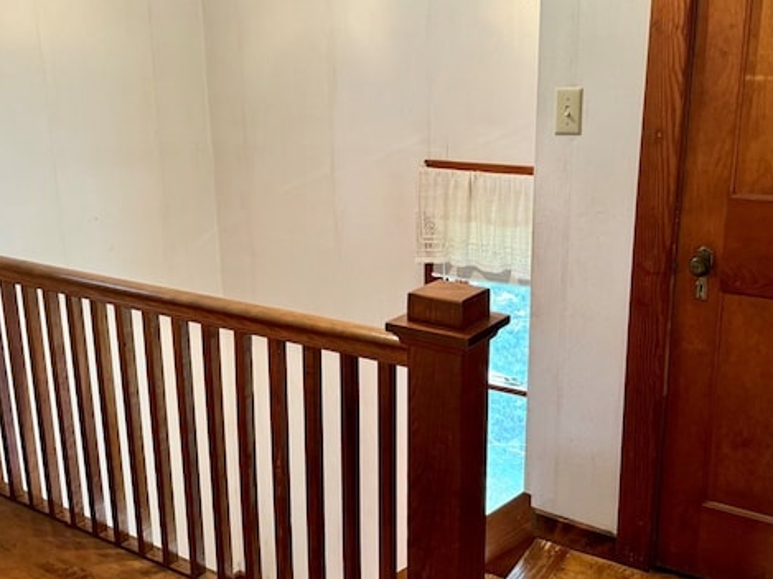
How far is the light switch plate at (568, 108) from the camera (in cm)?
181.9
